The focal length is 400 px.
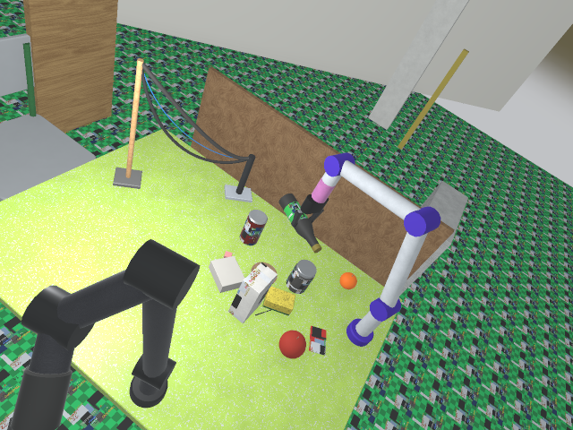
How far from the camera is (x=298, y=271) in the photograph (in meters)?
1.263

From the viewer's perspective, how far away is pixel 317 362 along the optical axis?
46.58 inches

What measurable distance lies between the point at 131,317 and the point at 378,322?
70.2 cm

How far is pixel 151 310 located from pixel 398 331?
82.81 inches

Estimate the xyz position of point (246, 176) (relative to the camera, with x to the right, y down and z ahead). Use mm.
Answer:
(-146, -139, 1470)

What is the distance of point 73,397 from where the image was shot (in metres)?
1.591

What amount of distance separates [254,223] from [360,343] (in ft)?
1.657

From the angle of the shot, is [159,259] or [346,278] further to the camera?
[346,278]

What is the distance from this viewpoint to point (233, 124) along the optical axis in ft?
5.836

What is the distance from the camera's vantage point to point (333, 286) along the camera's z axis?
1404 mm

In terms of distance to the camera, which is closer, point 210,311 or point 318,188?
point 210,311

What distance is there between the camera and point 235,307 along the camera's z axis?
3.813 ft

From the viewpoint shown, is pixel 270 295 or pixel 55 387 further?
pixel 270 295

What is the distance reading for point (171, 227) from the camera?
1.330 meters

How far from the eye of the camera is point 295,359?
3.822 feet

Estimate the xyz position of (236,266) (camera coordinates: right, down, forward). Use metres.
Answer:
(-0.157, 0.163, 1.270)

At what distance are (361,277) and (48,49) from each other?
196.7 centimetres
